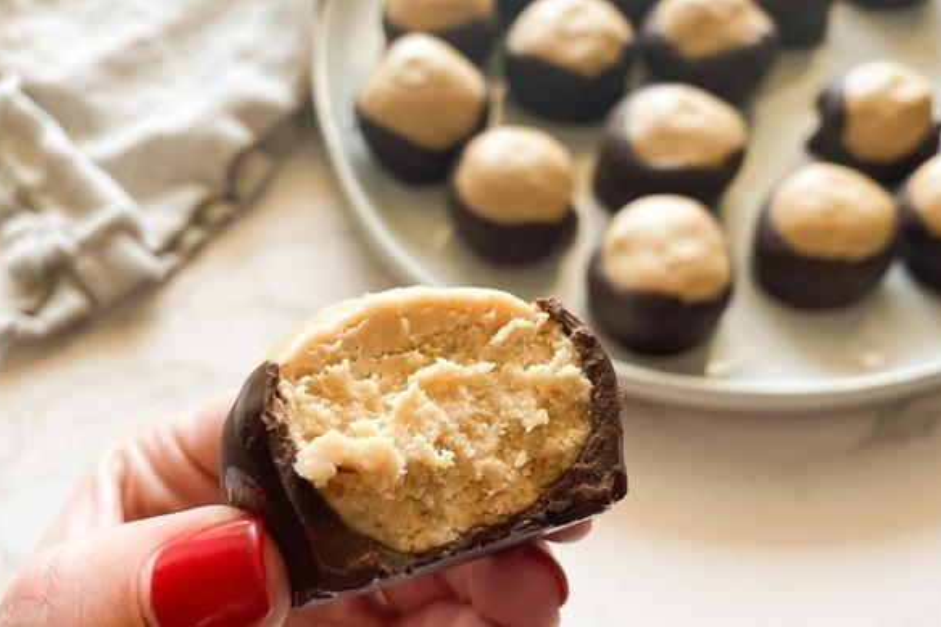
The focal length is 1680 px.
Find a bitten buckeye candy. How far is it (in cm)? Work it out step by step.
Pixel: (421, 435)
Edges: (221, 484), (621, 390)
Size in the image = sqrt((621 - 221)^2 + (484 - 390)^2) = 411 px
Physical size: about 3.5 cm
Depth = focal length * physical size / size in the image = 1680 * 3.5 / 411 = 14.3 cm
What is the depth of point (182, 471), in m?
0.184
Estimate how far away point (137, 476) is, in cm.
18.4
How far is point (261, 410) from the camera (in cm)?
13.6
